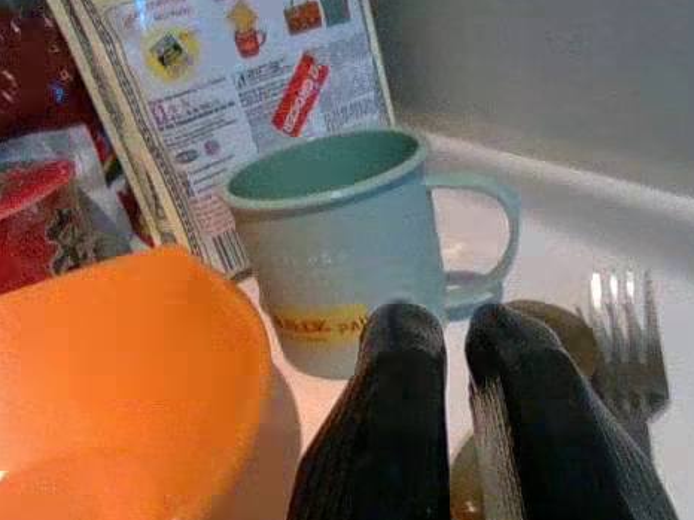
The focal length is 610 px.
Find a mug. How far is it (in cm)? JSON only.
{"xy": [334, 213], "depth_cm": 20.3}
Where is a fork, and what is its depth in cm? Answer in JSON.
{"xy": [632, 373], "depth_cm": 21.2}
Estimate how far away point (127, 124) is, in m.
0.295
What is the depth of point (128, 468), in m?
0.209
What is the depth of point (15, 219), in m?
0.254
